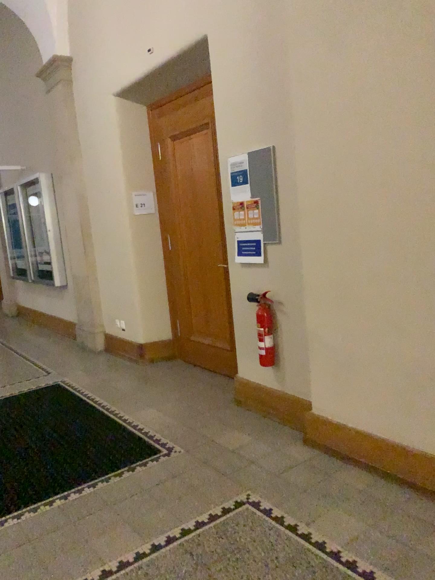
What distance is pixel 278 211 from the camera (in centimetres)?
308

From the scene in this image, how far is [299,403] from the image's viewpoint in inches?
123

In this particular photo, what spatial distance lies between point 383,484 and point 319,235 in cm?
133

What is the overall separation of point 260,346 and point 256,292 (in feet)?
1.27

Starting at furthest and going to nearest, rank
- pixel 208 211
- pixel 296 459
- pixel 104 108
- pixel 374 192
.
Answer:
1. pixel 104 108
2. pixel 208 211
3. pixel 296 459
4. pixel 374 192

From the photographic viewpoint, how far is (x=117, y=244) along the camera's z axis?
4957 millimetres

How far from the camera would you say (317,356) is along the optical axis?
9.12 ft

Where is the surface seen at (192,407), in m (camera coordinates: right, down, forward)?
(-0.18, 0.95, 3.68)

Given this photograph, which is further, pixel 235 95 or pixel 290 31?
pixel 235 95

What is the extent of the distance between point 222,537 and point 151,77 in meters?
3.53

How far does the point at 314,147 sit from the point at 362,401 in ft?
4.54

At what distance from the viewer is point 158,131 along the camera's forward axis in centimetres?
475

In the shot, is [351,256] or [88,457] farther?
[88,457]

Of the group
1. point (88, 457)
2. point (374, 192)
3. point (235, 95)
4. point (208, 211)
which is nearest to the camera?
point (374, 192)

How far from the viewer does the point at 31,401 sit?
409 cm

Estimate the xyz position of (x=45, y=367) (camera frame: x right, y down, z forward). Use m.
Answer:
(-1.77, 0.86, 4.98)

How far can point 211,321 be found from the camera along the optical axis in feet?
14.5

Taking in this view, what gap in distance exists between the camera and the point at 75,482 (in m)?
2.71

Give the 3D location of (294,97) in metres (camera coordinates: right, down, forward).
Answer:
(0.43, -1.03, 2.67)

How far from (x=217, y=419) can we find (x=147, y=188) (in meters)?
2.47

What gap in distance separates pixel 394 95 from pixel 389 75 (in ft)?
0.32

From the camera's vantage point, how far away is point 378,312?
2418 mm

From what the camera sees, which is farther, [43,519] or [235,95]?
[235,95]
